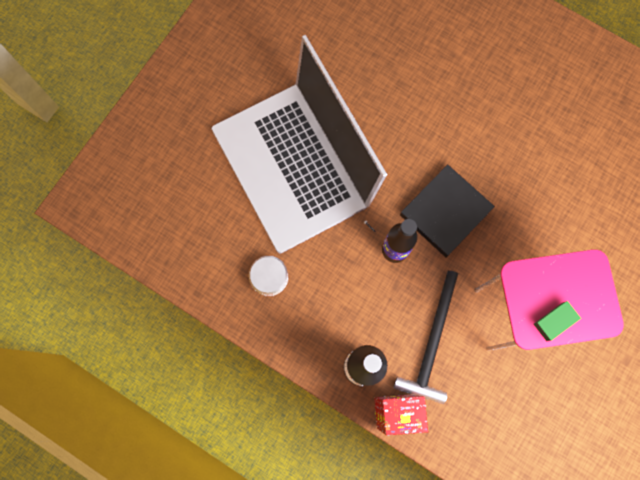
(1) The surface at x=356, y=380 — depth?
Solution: approx. 1.27m
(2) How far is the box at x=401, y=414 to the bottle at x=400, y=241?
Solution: approx. 0.33m
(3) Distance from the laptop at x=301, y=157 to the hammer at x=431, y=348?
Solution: approx. 0.52m
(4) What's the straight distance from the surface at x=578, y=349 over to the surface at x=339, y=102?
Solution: approx. 0.74m
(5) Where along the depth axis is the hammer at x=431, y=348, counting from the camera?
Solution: approx. 1.45m
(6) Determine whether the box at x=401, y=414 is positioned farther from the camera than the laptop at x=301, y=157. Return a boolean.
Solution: false
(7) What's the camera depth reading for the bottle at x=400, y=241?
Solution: approx. 1.35m
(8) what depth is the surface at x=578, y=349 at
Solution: approx. 1.48m
